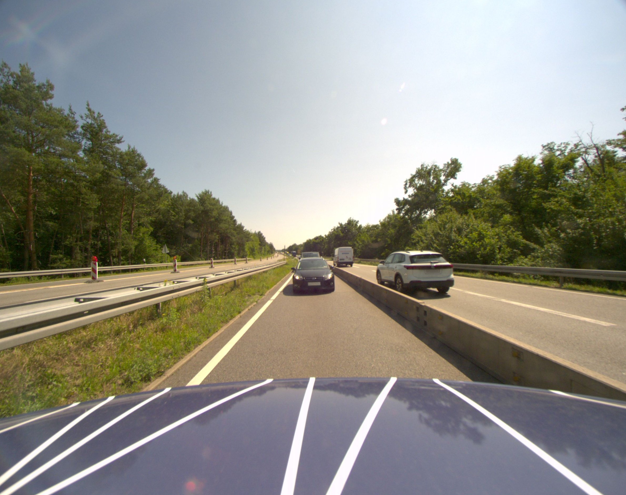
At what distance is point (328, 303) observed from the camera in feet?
27.5

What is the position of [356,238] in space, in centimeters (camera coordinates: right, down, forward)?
(1236, -234, 6848)

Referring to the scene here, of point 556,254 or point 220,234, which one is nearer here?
point 556,254

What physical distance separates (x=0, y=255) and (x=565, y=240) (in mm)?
36773

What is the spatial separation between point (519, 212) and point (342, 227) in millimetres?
45263

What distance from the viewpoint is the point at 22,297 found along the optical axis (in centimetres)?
941

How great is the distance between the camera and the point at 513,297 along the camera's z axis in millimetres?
8465

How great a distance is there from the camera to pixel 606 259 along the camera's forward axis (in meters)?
11.1

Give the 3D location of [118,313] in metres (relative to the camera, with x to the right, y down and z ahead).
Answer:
(-2.99, 1.01, 3.63)

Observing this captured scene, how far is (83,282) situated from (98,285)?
3741mm

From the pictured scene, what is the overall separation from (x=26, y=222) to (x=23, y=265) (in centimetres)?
436

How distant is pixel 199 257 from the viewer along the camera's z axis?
162 feet

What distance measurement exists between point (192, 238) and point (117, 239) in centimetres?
2056

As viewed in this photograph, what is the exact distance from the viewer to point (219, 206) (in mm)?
51100

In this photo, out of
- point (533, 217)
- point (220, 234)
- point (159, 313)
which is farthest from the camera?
point (220, 234)

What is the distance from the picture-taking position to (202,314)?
605 cm

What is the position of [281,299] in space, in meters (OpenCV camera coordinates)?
(-1.26, 2.06, 9.42)

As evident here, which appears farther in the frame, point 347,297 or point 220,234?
point 220,234

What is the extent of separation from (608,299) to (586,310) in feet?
8.40

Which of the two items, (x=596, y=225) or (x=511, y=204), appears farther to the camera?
(x=511, y=204)

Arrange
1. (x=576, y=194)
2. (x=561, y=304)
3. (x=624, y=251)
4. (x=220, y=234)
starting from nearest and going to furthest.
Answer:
(x=561, y=304) → (x=624, y=251) → (x=576, y=194) → (x=220, y=234)

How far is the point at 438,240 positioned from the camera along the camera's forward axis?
23.8 metres

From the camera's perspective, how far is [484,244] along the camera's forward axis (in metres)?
18.8
